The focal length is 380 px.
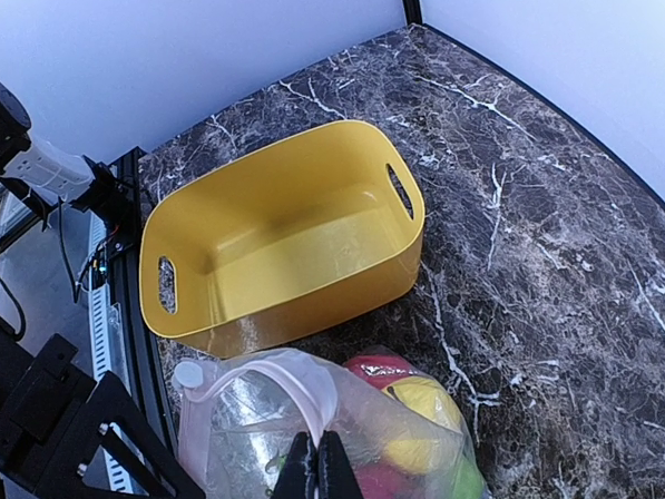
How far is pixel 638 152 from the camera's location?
0.421m

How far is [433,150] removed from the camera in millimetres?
539

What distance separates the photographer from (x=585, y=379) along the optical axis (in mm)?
324

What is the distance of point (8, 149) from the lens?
309mm

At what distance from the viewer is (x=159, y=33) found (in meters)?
0.620

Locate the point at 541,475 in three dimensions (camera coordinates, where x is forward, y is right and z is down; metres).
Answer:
(0.289, 0.206, 0.217)

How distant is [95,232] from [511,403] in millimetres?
745

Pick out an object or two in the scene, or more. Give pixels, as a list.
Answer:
- yellow lemon [421,413]
- red fruit [377,371]
- pinkish zipper strip [291,380]

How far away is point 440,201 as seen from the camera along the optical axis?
489 mm

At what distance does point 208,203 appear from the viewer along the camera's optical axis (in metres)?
0.479

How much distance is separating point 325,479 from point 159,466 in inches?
4.63

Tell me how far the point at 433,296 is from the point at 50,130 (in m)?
0.822

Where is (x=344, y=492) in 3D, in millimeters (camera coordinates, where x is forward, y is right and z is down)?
(65, 3, 48)

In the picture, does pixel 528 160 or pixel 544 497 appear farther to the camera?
pixel 528 160

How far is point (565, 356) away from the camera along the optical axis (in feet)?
1.126

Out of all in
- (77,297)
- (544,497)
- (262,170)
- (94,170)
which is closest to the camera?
(544,497)

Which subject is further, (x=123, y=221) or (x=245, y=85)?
(x=245, y=85)

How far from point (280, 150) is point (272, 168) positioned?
28mm
